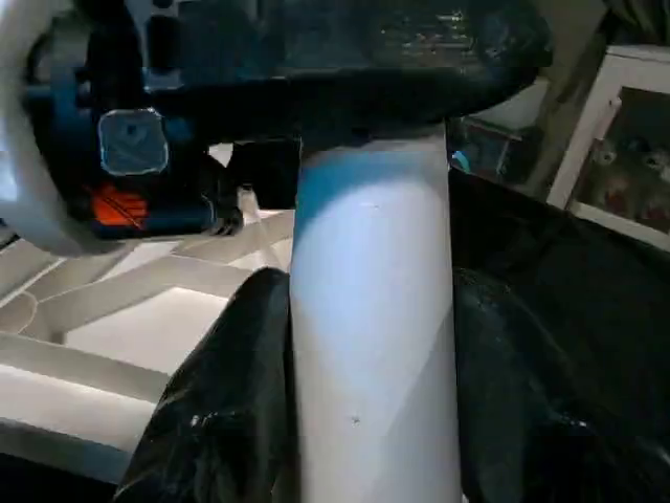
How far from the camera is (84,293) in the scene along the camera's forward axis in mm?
299

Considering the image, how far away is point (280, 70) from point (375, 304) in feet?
0.158

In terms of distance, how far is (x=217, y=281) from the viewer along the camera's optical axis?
0.328 meters

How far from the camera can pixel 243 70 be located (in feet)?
0.252

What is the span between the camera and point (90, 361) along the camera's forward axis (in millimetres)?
233

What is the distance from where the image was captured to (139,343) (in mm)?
271

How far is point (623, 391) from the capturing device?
0.954ft

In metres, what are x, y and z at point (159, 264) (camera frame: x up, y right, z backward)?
(-0.008, -0.139, -0.332)

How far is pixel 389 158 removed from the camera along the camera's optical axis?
0.289 ft

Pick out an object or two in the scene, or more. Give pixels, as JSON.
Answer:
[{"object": "leg", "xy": [371, 347]}]

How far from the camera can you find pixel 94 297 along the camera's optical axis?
0.302 metres

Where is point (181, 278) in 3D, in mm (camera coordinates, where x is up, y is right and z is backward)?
(-19, -121, -330)
